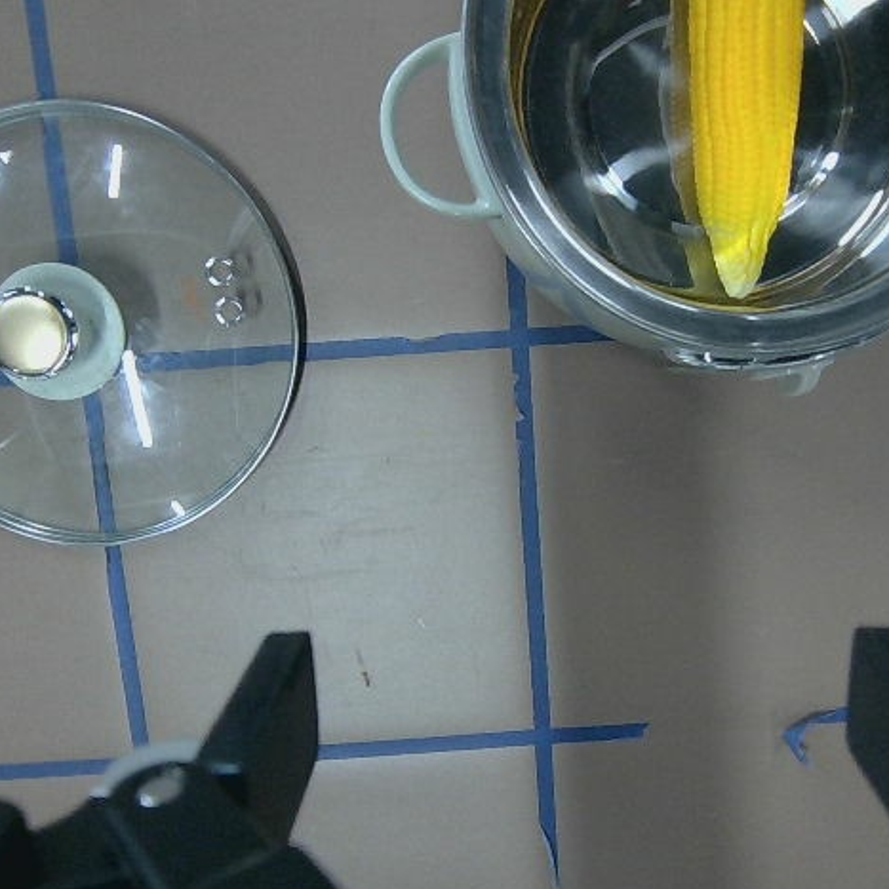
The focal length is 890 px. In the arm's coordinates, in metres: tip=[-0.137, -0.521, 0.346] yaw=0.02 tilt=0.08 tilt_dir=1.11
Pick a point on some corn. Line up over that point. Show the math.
Corn: pixel (743, 27)
Spot straight below the gripper: (529, 422)
Gap right in the picture ≈ 0.092 m
Gap up in the picture ≈ 0.179 m
Picture right, in the arm's axes = (cos(yaw), sin(yaw)) = (cos(0.02), sin(0.02)) = (1.000, 0.020)
Picture up, in the arm's axes = (-sin(yaw), cos(yaw)) = (-0.020, 1.000)
Move = gap right * picture right + gap up * picture up = 0.092 * (1.000, 0.020) + 0.179 * (-0.020, 1.000) = (0.088, 0.181) m
Goal = tip + move = (-0.137, -0.521) + (0.088, 0.181) = (-0.049, -0.340) m
Length of the move = sqrt(0.088^2 + 0.181^2) = 0.201 m
Lined up to begin with (within 0.02 m)? 0.201 >= 0.02, so no
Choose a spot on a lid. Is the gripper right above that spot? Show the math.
Lid: pixel (101, 326)
Spot straight below the gripper: (529, 422)
Gap right in the picture ≈ -0.216 m
Gap up in the picture ≈ 0.059 m
Picture right, in the arm's axes = (cos(yaw), sin(yaw)) = (cos(0.02), sin(0.02)) = (1.000, 0.020)
Picture up, in the arm's axes = (-sin(yaw), cos(yaw)) = (-0.020, 1.000)
Move = gap right * picture right + gap up * picture up = -0.216 * (1.000, 0.020) + 0.059 * (-0.020, 1.000) = (-0.217, 0.055) m
Goal = tip + move = (-0.137, -0.521) + (-0.217, 0.055) = (-0.354, -0.466) m
Length of the move = sqrt((-0.217)^2 + 0.055^2) = 0.224 m
Lined up (within 0.02 m)? 0.224 >= 0.02, so no
